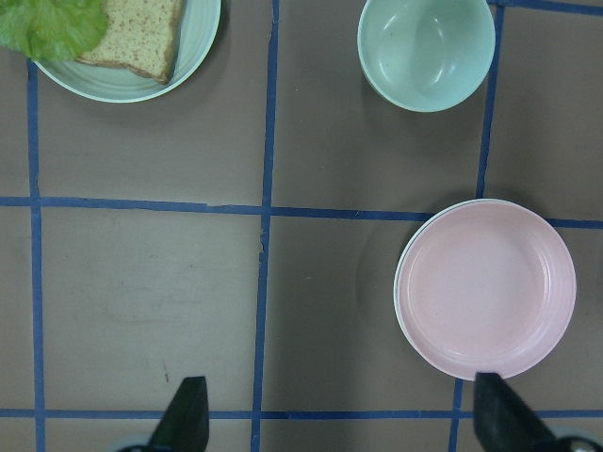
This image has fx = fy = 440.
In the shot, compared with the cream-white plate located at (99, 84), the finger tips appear lower.
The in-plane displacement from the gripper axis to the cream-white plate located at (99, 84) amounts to 22.1 cm to the left and 17.3 cm up.
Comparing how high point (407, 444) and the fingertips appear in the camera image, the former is lower.
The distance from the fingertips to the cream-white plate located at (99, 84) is 41.3 cm.
